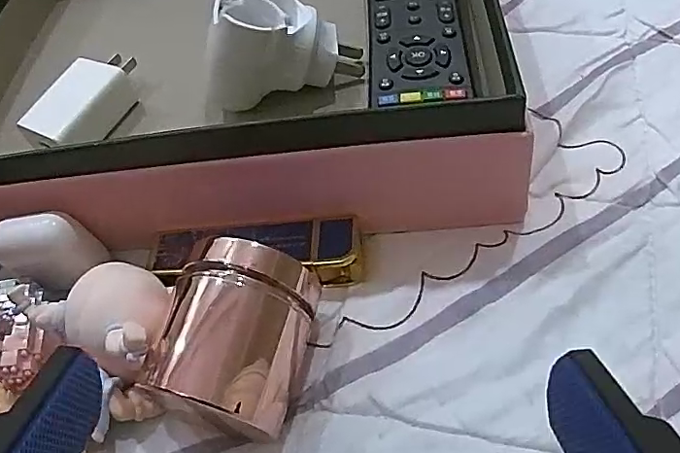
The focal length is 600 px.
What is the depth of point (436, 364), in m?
0.182
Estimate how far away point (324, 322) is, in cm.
20.1
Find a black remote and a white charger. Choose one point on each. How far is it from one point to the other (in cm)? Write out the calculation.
Black remote: pixel (415, 12), depth ≈ 26.6 cm
White charger: pixel (90, 95), depth ≈ 26.6 cm
Difference in the image plane ≈ 15.6 cm
Depth difference = 26.6 - 26.6 = 0.0 cm
Distance = √(difference in the image plane² + depth difference²) = √(15.6² + 0.0²) = 15.6 cm
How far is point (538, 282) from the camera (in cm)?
19.2
